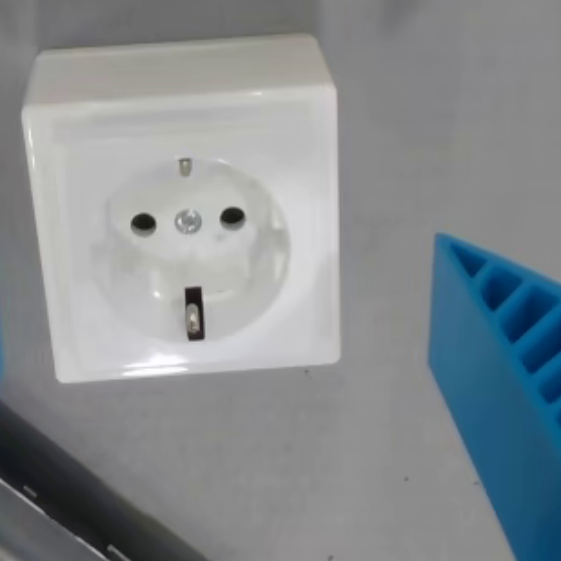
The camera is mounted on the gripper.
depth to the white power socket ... 23 cm
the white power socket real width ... 6 cm
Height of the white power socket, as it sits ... 5 cm
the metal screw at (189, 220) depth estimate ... 23 cm
